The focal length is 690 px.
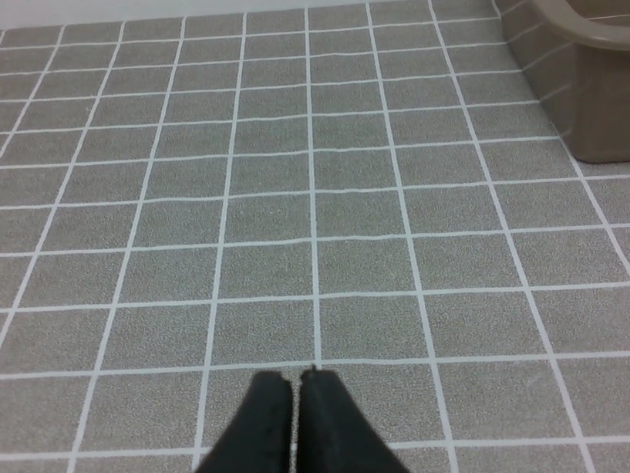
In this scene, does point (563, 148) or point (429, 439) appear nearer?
point (429, 439)

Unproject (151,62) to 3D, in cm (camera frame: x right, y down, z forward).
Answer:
(-11.7, -12.4, 49.4)

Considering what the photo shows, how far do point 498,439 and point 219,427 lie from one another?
104 mm

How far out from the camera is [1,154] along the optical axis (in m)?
0.41

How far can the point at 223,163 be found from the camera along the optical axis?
0.40 m

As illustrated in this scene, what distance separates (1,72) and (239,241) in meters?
0.26

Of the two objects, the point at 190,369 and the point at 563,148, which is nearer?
the point at 190,369

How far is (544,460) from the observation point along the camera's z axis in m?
0.25

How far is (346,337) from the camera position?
11.70 inches

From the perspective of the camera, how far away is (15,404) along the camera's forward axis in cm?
27.3

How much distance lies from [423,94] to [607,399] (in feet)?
0.79

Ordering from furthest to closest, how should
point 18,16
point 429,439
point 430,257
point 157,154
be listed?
point 18,16
point 157,154
point 430,257
point 429,439

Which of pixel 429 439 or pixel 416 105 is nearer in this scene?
pixel 429 439

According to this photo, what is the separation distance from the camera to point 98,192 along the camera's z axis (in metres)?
0.38

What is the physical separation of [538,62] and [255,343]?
9.35 inches

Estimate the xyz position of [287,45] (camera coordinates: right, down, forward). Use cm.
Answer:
(-2.0, -13.8, 50.8)

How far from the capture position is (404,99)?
447mm

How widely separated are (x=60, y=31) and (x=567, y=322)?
0.43 m

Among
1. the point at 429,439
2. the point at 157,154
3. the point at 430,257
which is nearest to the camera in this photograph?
the point at 429,439

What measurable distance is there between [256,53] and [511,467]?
0.35 m

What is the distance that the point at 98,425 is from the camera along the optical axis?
26.5cm

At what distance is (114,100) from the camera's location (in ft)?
1.49

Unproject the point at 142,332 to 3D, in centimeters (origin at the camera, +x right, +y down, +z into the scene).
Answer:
(-7.6, 4.2, 30.1)
